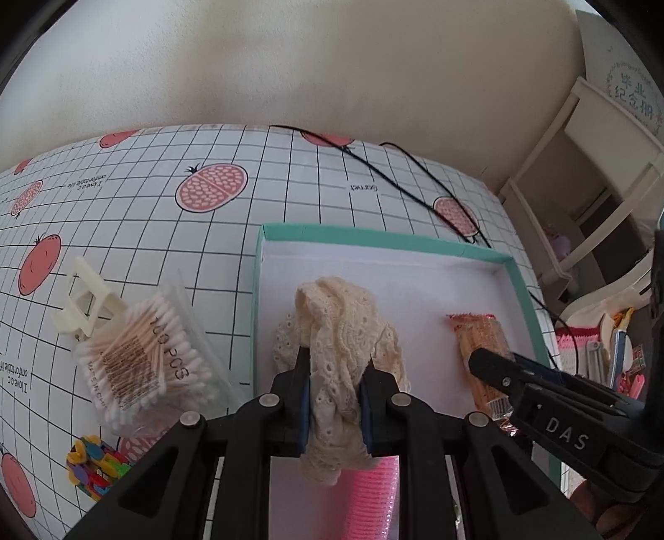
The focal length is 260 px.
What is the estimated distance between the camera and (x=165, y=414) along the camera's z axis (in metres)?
0.10

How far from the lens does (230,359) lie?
0.13 metres

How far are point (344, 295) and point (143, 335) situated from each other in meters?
0.10

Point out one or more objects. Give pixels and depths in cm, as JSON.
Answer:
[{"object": "grid-and-fruit tablecloth", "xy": [144, 216], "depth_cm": 17.0}]

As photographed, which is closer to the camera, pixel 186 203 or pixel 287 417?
pixel 287 417

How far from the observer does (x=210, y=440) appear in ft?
0.19

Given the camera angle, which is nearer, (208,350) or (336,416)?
(336,416)

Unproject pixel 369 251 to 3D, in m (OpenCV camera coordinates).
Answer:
(0.027, -0.013, 0.182)

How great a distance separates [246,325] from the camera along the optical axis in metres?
0.15

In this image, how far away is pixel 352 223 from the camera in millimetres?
214

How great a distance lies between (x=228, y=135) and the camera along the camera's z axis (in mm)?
248

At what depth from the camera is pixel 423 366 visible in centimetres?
15.5

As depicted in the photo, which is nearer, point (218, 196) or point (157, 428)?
point (157, 428)

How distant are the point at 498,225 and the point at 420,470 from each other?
329mm

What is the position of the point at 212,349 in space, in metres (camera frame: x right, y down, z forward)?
(-0.067, 0.044, 0.128)

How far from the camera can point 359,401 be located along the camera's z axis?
0.08 metres

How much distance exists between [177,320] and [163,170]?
175 millimetres

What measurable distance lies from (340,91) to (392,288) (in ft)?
0.94
